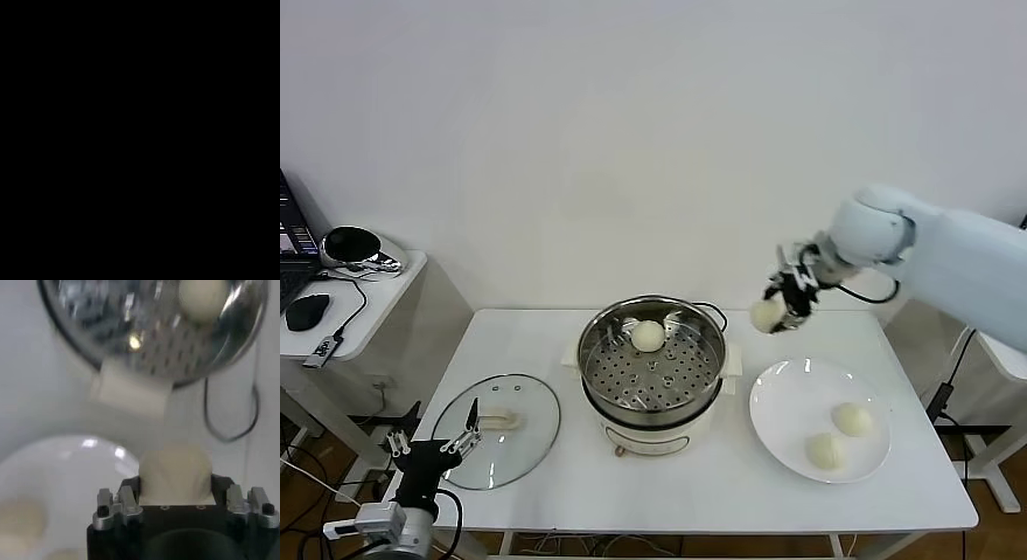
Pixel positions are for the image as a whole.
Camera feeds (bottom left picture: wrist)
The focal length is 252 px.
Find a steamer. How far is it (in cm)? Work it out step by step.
Location: (149, 326)
Edges: (60, 333), (257, 333)
Apparent size = 257 − 60 = 197 px
Real size ≈ 25.1 cm
Depth = focal length × real size / apparent size = 252 × 25.1 / 197 = 32.1 cm
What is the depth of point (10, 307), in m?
0.419
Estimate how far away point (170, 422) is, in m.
0.514
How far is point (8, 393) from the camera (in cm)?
41.1
